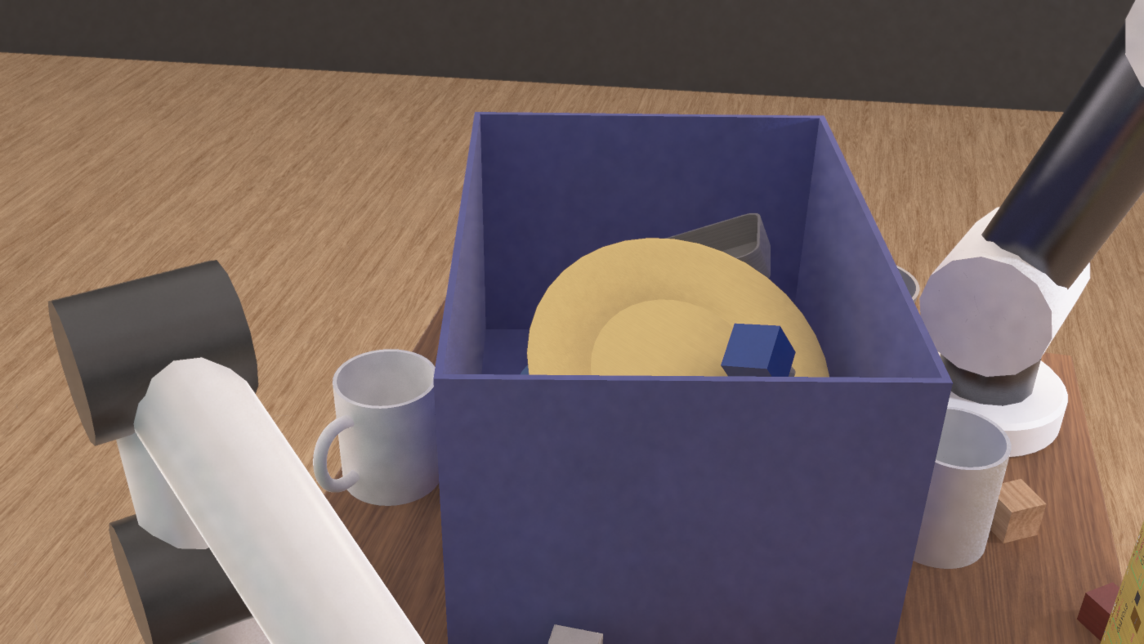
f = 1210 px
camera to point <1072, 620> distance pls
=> approximately 840mm
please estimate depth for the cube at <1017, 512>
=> approximately 892mm
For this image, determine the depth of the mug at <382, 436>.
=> approximately 895mm
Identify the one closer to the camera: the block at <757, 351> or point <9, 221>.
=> the block at <757, 351>
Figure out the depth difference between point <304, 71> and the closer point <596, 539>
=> approximately 2647mm
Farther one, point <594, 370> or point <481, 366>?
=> point <481, 366>
